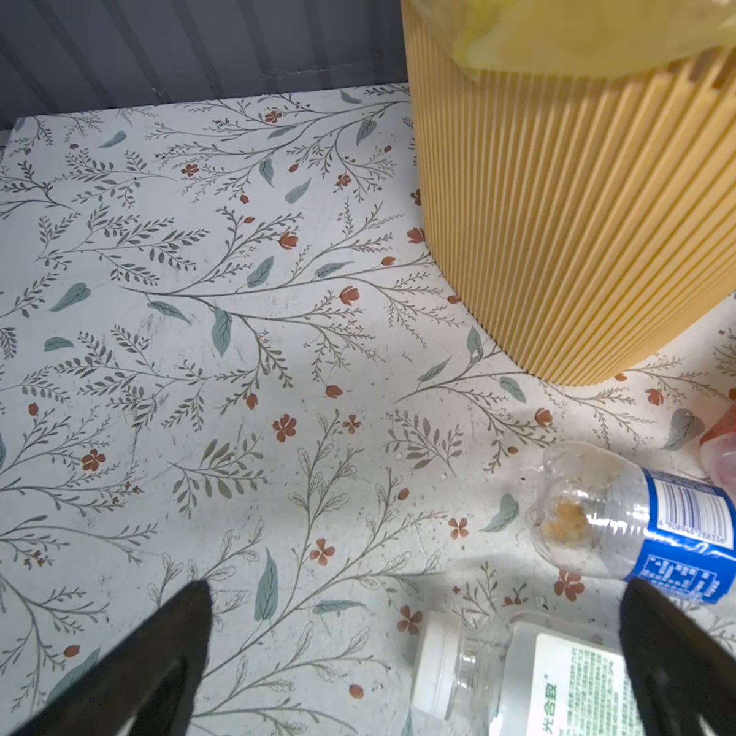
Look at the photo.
1. Where do I need to move, side to side and up and down, to be pointing at the yellow bin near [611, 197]? [metres] Round it.
right by 0.07 metres; up by 0.07 metres
2. Looking down the gripper's axis, how far ahead of the tips is the yellow bin? [metres] Round it.
0.09 metres
